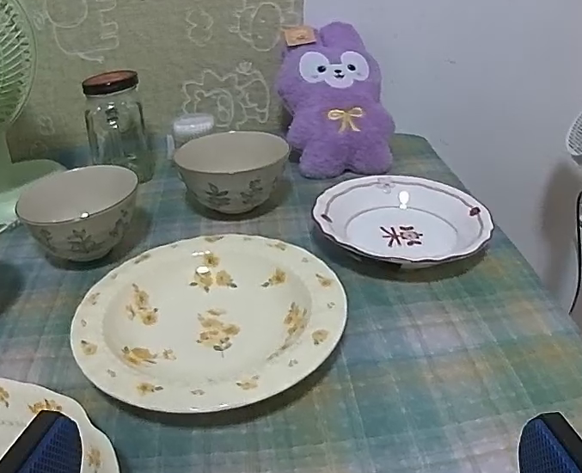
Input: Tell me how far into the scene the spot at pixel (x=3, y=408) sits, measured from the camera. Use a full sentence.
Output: The spot at pixel (x=3, y=408) lies at roughly 12.1 in from the camera.
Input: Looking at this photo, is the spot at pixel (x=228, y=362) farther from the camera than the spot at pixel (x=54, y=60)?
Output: no
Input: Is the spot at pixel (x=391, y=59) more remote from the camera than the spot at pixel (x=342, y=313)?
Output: yes
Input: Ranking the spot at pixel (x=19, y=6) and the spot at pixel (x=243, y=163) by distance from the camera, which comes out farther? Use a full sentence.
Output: Depth comparison of the spot at pixel (x=19, y=6) and the spot at pixel (x=243, y=163): the farther is the spot at pixel (x=243, y=163).
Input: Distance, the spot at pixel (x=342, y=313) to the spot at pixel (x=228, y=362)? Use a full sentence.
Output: The 3D distance between the spot at pixel (x=342, y=313) and the spot at pixel (x=228, y=362) comes to 3.5 in.
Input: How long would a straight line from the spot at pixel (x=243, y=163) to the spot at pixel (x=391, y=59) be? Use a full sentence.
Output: A string stretched from the spot at pixel (x=243, y=163) to the spot at pixel (x=391, y=59) would measure 11.9 in.
